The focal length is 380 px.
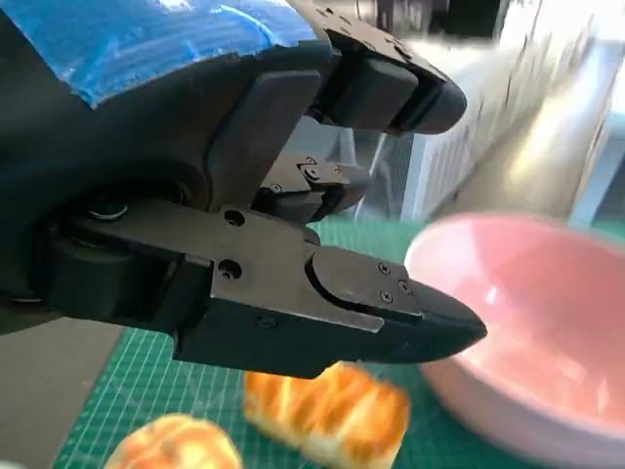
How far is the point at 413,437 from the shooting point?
10.32 inches

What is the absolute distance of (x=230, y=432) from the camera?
0.261 meters

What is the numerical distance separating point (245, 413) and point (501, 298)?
0.248 metres

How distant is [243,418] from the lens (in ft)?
0.884

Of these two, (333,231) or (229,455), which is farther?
(333,231)

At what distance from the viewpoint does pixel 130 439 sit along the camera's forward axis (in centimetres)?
21.7

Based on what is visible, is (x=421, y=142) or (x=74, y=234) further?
(x=421, y=142)

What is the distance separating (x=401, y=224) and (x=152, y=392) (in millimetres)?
355

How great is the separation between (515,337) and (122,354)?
33.4 cm

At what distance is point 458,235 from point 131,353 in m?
0.297

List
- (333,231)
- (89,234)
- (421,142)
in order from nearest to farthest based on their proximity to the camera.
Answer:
1. (89,234)
2. (333,231)
3. (421,142)

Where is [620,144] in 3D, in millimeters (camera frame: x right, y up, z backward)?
(818, 246, -1002)

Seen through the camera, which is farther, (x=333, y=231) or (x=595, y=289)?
(x=333, y=231)

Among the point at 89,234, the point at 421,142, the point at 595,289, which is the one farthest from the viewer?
the point at 421,142

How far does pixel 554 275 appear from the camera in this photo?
1.098 feet

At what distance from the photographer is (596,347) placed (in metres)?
0.305

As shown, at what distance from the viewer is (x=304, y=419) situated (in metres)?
0.224

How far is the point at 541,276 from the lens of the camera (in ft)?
1.116

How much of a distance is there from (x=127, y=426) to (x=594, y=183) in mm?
1320

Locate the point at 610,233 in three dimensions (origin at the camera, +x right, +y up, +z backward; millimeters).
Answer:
(403, 5, -509)

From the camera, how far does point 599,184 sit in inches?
43.42

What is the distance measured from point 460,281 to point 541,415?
0.531 ft

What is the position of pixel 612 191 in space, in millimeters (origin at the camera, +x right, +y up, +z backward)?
(855, 131, -1075)
